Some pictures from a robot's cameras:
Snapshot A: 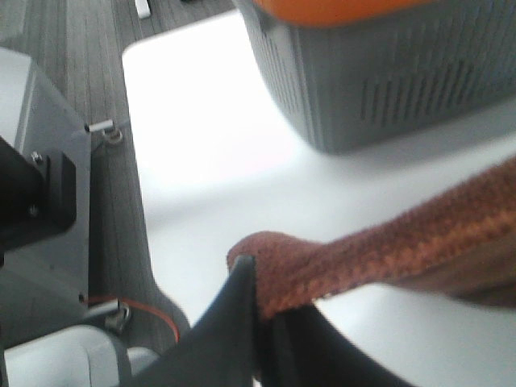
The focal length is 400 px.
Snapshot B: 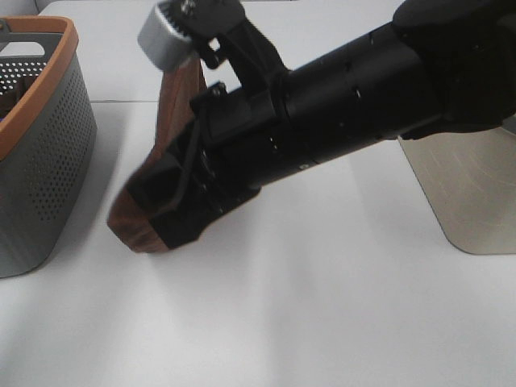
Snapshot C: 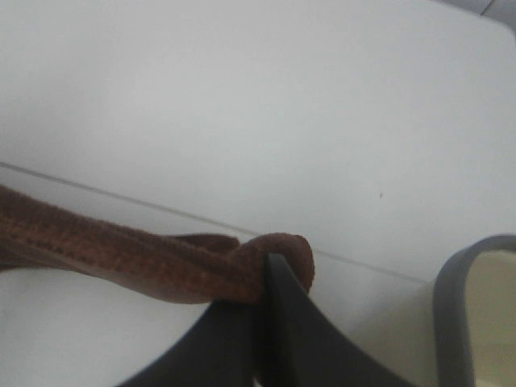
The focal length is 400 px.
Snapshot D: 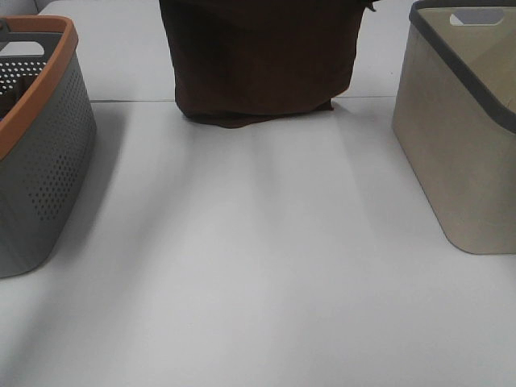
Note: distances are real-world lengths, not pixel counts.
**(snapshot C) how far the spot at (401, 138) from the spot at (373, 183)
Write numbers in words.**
three inches

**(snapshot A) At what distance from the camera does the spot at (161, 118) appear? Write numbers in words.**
nineteen inches

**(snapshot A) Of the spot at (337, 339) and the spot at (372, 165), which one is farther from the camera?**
the spot at (372, 165)

